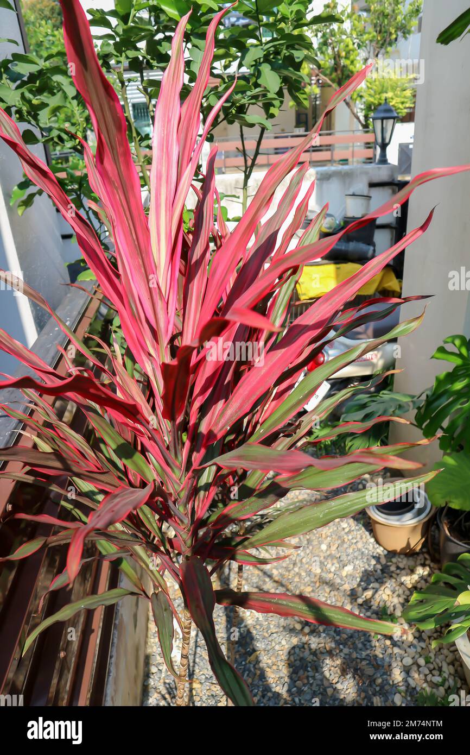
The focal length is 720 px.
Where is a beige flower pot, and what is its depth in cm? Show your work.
Location: (402, 526)
Edge pixels: (373, 534), (431, 518)
Span in pixels = √((431 − 373)² + (534 − 518)²) = 60 px
Actual span ≈ 19.5 cm
Depth = focal length × actual span / span in pixels = 720 × 19.5 / 60 = 234.0 cm
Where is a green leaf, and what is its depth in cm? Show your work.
Location: (326, 513)
Edge pixels: (241, 547), (436, 472)
Span in pixels = √((436 − 241)² + (547 − 472)²) = 209 px
Actual span ≈ 38.1 cm
Depth = focal length × actual span / span in pixels = 720 × 38.1 / 209 = 131.3 cm
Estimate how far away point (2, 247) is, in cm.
252.5
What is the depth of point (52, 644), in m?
1.44
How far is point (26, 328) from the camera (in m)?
2.69
